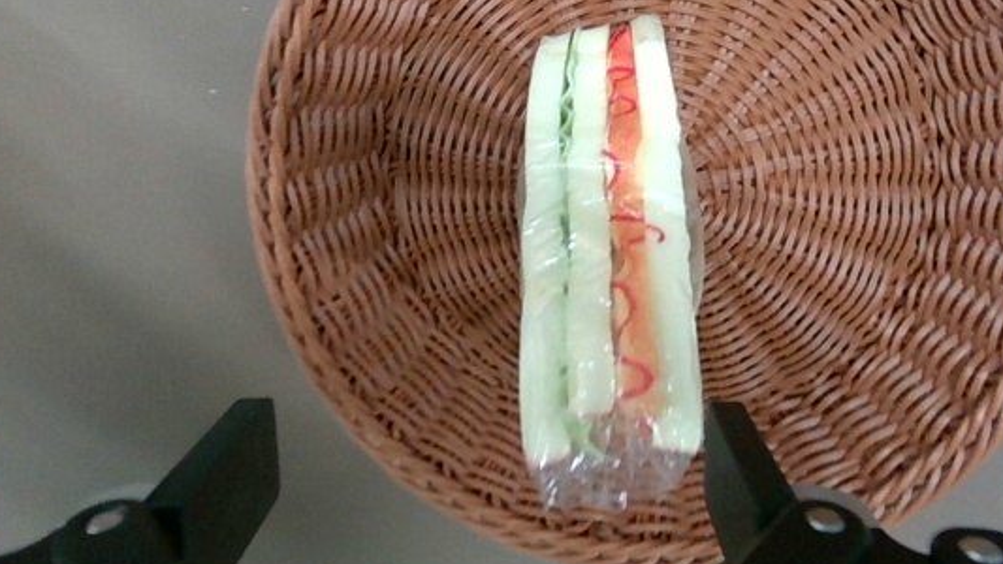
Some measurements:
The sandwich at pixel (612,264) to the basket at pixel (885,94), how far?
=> Around 140mm.
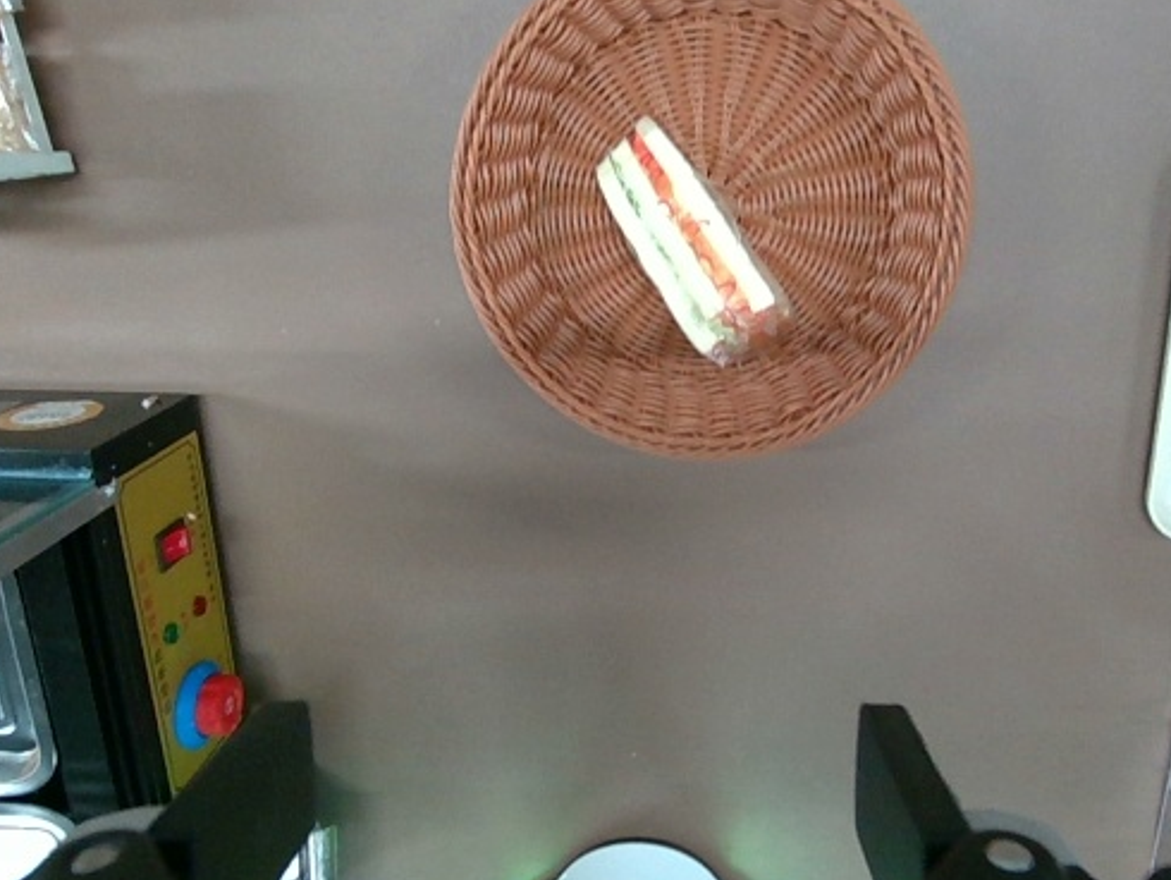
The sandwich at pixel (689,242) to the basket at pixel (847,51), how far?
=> Around 150mm.
